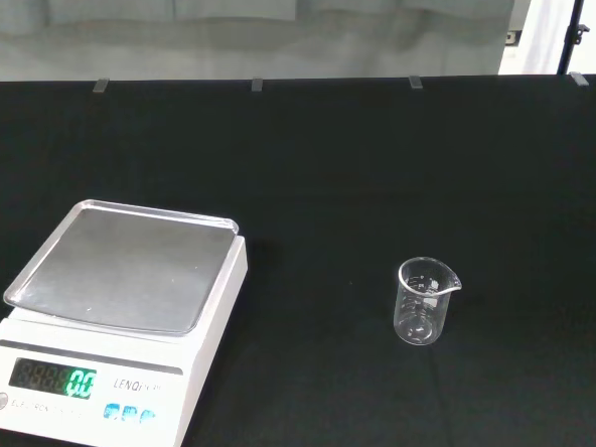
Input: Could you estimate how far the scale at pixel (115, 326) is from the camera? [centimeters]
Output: 55.2cm
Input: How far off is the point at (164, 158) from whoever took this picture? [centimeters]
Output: 86.6cm
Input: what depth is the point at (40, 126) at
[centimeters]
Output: 92.3cm
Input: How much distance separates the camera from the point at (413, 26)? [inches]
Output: 45.6in
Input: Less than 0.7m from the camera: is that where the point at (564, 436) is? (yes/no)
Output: yes
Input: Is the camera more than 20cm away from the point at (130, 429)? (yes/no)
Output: yes
